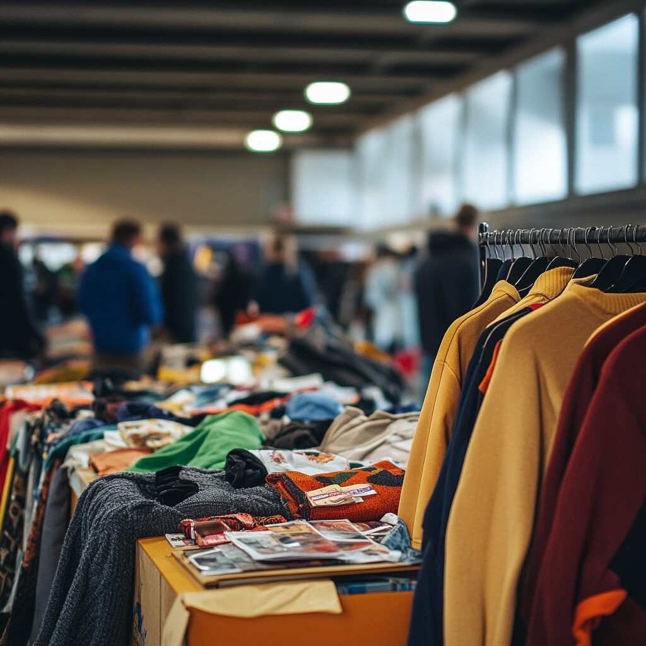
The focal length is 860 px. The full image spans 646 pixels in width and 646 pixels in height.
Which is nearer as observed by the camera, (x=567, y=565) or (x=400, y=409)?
(x=567, y=565)

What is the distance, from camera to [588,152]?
6.63 m

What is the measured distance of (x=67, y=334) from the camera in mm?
7875

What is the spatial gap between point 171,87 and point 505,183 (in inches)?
152

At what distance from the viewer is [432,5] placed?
588 centimetres

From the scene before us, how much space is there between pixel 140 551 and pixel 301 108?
945 centimetres

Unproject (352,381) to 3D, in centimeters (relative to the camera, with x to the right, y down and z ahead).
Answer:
(14, 28, 402)

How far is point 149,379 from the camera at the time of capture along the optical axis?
4.45 m

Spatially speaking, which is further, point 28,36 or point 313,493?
point 28,36

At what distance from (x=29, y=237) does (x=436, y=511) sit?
10613mm

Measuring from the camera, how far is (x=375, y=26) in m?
7.10

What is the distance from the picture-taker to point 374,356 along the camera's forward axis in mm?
5336

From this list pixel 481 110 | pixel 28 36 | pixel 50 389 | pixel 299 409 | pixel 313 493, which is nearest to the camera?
pixel 313 493

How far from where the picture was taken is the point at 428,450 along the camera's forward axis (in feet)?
6.02

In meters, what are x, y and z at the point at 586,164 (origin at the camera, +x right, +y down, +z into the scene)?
(2.05, -1.23, 6.68)

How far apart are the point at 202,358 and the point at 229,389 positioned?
55.0 inches

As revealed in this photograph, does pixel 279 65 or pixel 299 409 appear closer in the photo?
pixel 299 409

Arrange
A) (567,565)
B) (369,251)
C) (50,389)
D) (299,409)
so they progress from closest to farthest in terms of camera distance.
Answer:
(567,565) → (299,409) → (50,389) → (369,251)

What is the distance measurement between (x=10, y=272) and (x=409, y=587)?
442cm

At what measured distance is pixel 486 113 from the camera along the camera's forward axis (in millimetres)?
8609

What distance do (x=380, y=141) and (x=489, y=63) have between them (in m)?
3.87

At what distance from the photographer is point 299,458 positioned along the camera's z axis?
2.32m

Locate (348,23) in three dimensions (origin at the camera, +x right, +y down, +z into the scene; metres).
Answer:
(0.21, -2.45, 7.02)
